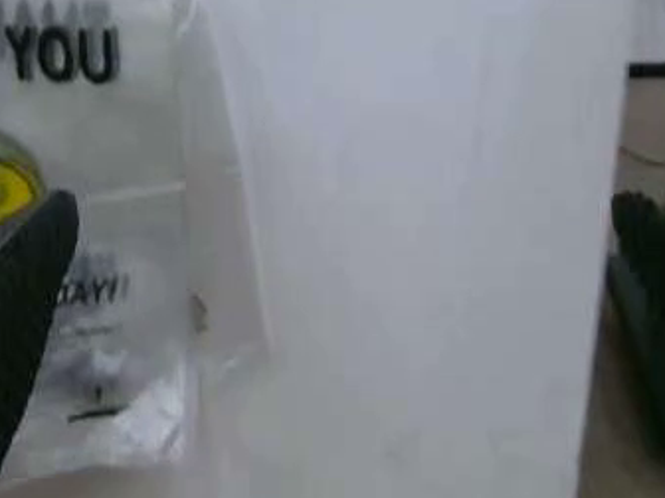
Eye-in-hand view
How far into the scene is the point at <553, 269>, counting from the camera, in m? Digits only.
0.571
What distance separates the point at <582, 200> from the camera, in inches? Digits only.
22.0
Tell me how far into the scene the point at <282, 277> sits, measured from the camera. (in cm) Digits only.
53.0
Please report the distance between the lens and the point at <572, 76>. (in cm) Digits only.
52.8
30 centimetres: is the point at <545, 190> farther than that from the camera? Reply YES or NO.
YES
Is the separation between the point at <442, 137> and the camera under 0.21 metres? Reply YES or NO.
NO
